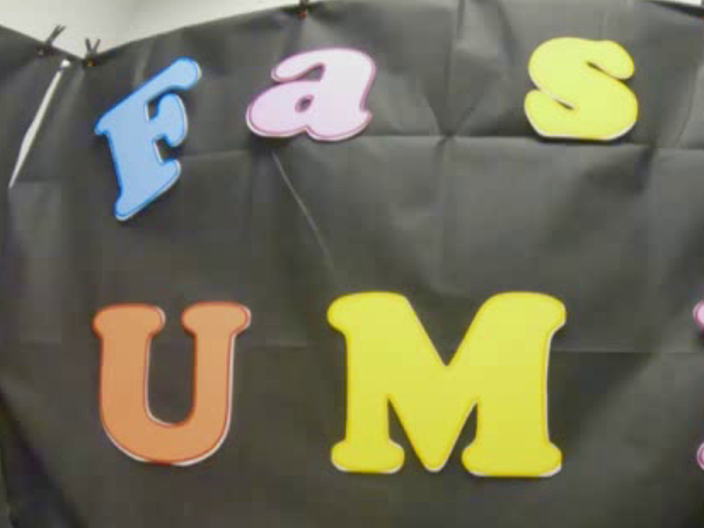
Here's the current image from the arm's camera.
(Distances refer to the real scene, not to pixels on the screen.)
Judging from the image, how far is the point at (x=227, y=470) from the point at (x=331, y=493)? 188 mm.
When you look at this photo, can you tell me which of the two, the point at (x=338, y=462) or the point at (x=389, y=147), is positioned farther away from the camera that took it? The point at (x=389, y=147).
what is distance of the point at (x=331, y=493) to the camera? 766 mm.
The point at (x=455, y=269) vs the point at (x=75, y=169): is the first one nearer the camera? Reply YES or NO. YES.
